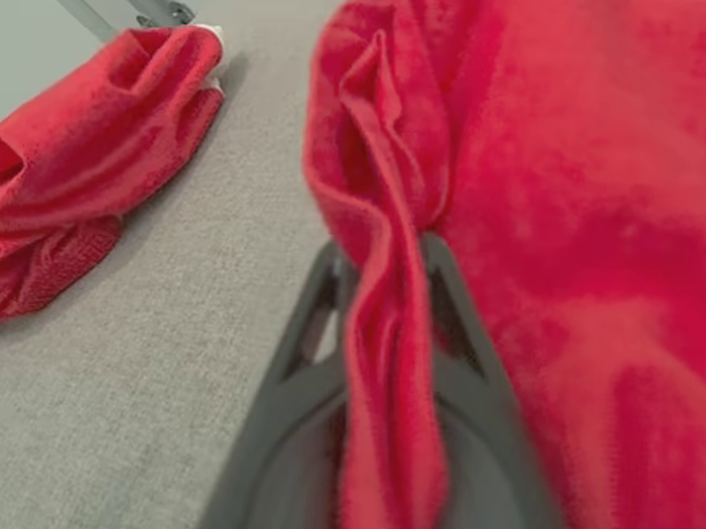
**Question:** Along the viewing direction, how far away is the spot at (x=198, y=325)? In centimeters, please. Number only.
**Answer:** 29.7

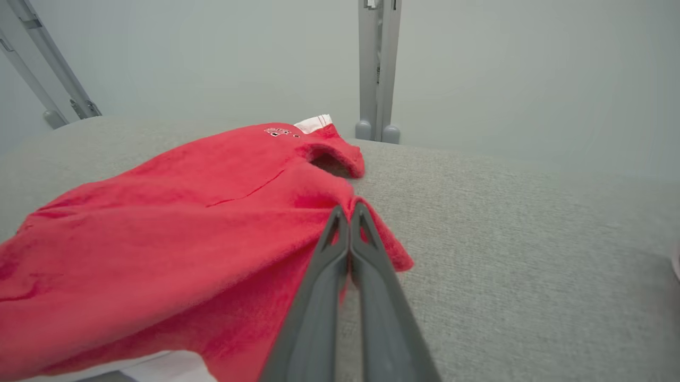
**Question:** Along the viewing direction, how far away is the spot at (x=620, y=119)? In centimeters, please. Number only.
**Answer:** 46.0

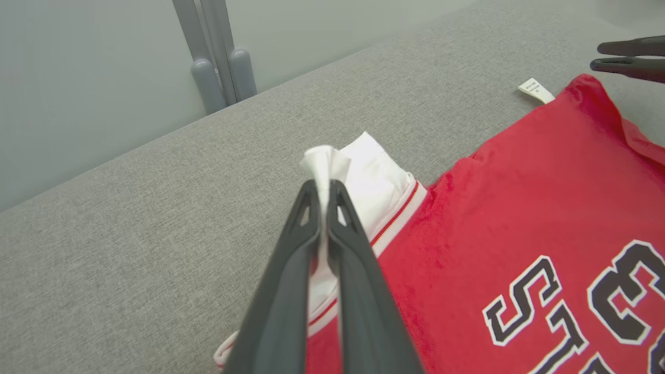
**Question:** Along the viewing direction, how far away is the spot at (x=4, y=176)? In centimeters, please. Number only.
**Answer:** 40.9

